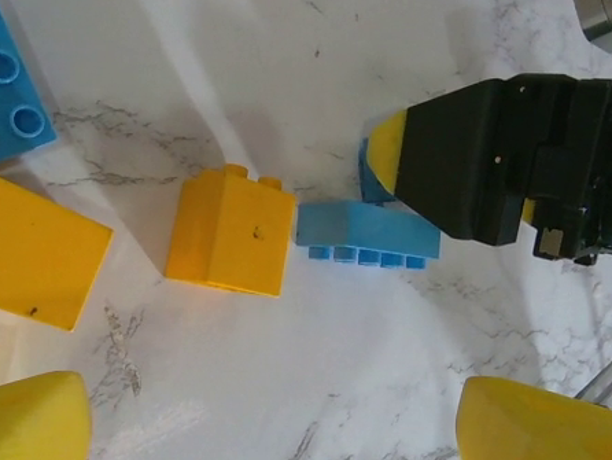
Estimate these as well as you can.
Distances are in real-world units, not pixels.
How far does pixel (x=297, y=286) sit from pixel (x=161, y=10)?
0.126 m.
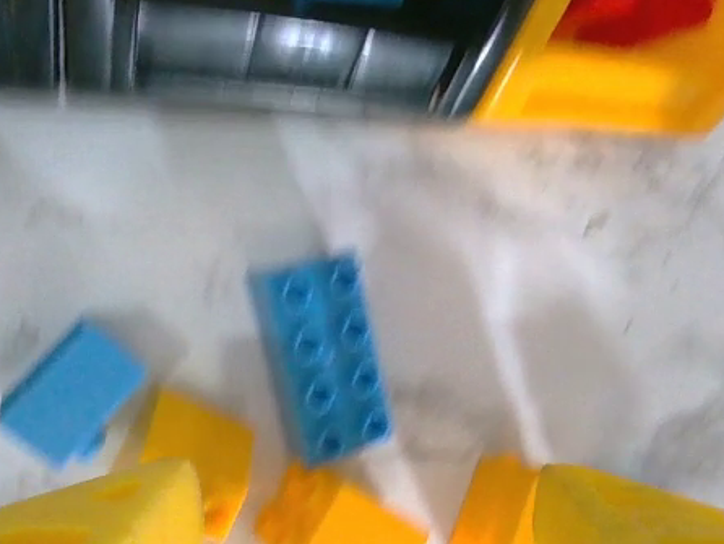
How far does pixel (x=359, y=445) sit from pixel (x=684, y=234)?
0.199 m.
